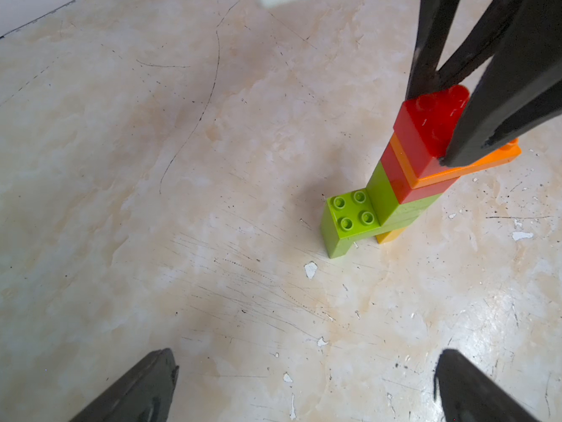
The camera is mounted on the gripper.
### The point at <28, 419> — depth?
21.9 cm or so.

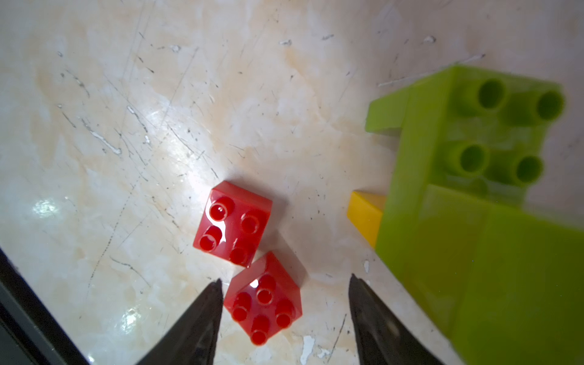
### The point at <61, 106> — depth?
11.3 cm or so.

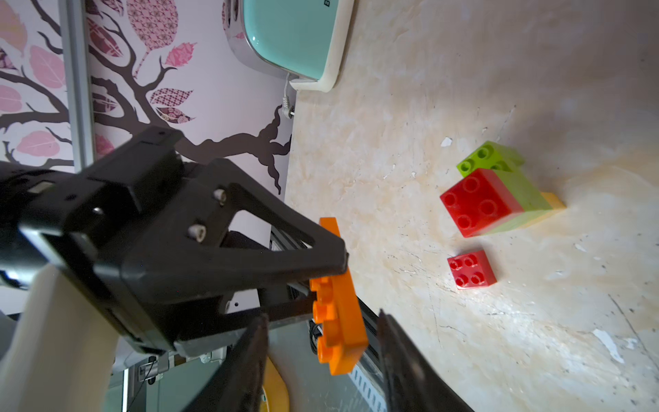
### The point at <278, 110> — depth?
67.6 cm or so.

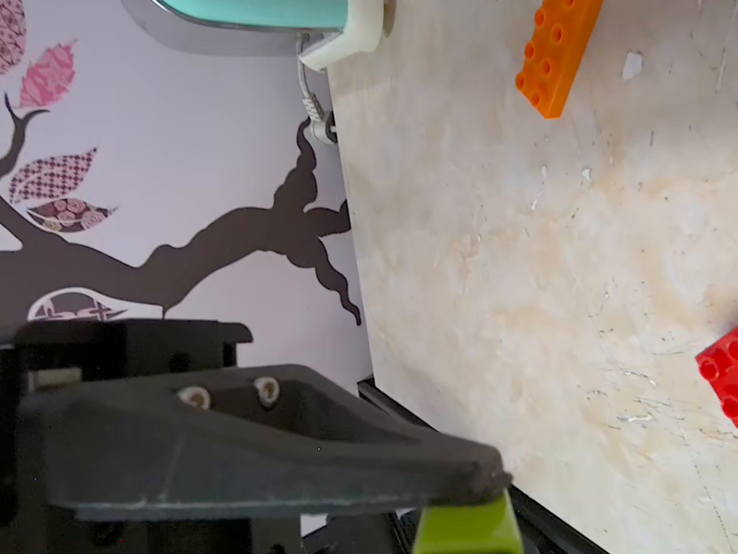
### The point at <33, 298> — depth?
64.1 cm or so.

